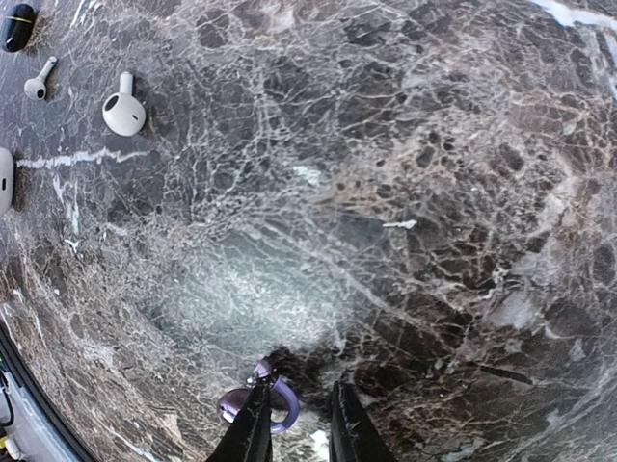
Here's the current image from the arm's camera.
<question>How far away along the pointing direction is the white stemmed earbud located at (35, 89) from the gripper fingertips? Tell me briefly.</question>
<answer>About 0.115 m along the axis.</answer>
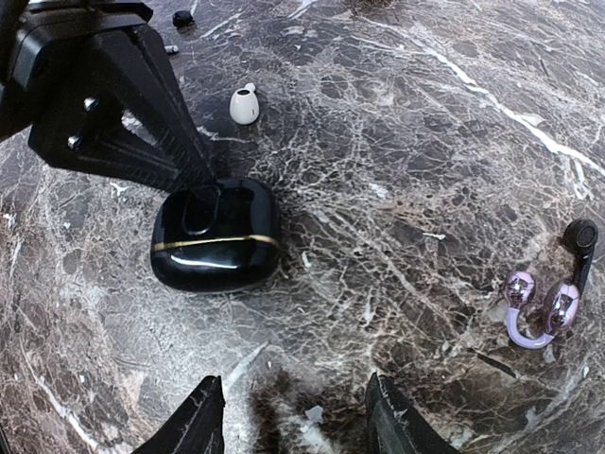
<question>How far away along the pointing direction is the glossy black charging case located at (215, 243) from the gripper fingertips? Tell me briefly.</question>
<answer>About 0.033 m along the axis.</answer>
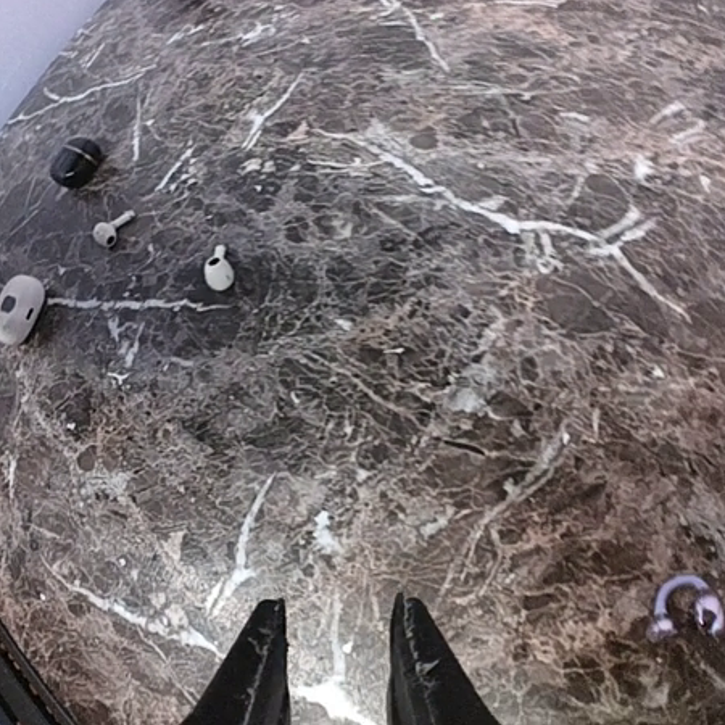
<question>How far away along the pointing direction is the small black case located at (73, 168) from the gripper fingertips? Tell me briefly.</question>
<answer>About 0.358 m along the axis.</answer>
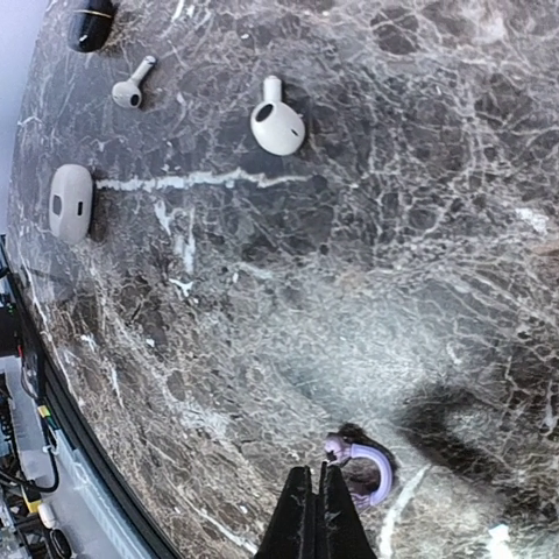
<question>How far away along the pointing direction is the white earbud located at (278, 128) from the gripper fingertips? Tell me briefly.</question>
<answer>About 0.061 m along the axis.</answer>
